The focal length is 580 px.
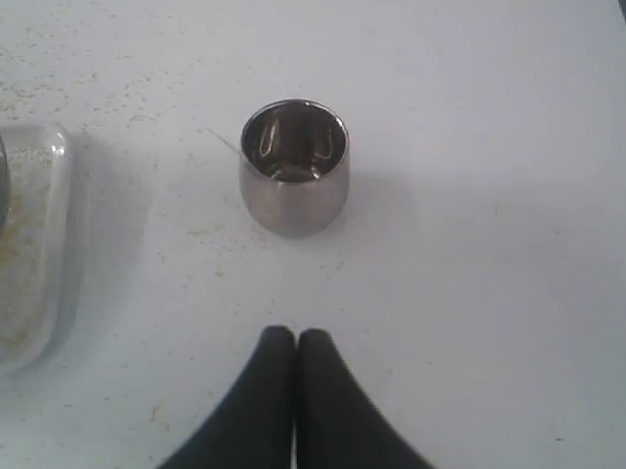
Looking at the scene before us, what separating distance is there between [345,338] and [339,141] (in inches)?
4.97

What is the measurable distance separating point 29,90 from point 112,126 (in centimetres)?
8.5

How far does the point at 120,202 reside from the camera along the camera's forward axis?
1.411 feet

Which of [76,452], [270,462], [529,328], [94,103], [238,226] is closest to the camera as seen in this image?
[270,462]

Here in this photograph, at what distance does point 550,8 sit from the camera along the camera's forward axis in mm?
534

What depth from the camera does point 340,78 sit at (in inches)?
19.36

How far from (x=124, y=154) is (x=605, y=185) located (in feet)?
1.189

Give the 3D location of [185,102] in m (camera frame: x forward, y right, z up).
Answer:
(0.478, -0.105, 0.109)

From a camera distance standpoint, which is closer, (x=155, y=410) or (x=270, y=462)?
(x=270, y=462)

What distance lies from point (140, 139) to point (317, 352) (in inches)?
15.42

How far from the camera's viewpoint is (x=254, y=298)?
39.2 cm

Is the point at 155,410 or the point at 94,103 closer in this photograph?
the point at 155,410

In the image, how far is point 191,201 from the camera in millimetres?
431

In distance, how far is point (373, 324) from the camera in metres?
0.384

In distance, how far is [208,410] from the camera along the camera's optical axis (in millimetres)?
356

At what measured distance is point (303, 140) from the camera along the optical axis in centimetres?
40.0

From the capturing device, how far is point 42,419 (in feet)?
1.158

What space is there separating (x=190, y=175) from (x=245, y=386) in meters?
0.367

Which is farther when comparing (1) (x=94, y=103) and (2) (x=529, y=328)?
(1) (x=94, y=103)

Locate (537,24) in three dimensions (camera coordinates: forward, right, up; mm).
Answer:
(524, 199, 186)

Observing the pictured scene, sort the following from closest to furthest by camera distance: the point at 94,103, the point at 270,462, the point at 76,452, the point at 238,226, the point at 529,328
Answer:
the point at 270,462 < the point at 76,452 < the point at 529,328 < the point at 238,226 < the point at 94,103

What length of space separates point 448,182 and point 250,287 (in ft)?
0.551

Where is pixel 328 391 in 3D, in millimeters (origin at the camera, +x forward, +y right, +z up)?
(91, 2, -24)
